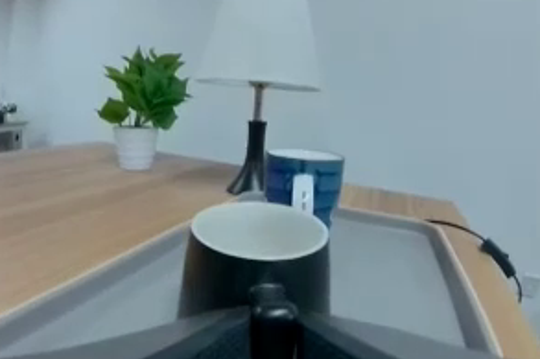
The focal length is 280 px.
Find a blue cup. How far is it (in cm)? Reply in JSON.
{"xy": [305, 179], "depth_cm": 23.1}
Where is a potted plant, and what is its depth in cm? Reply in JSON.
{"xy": [150, 85], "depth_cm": 55.2}
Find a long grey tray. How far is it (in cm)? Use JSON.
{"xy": [395, 271], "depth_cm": 24.3}
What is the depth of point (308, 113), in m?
1.145
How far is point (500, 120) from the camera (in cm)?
82.8
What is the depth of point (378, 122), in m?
1.031
